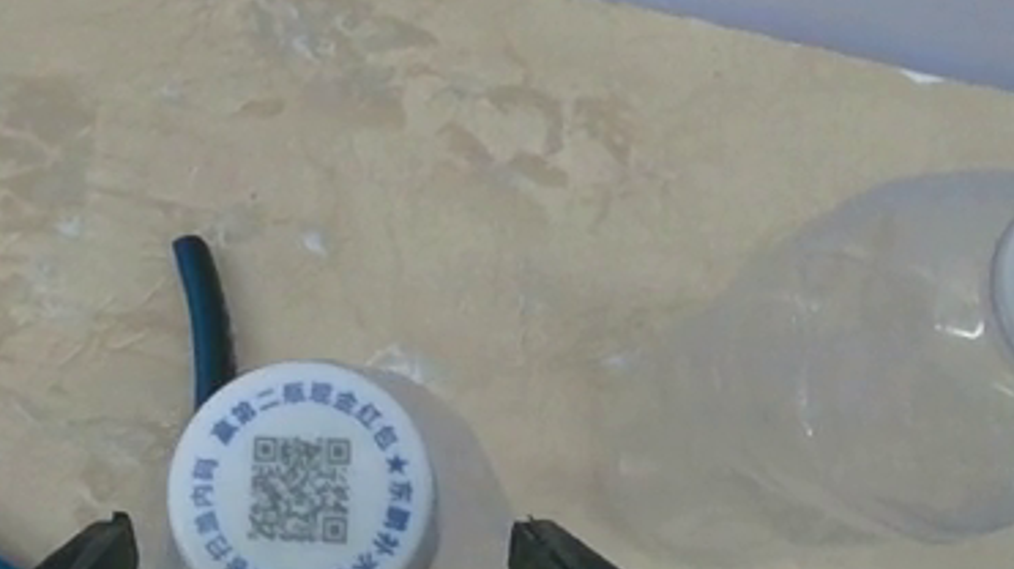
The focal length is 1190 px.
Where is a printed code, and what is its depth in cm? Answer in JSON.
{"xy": [299, 488], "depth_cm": 12.6}
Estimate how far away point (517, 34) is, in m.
0.39
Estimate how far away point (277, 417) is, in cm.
13.0
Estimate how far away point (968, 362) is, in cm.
17.2
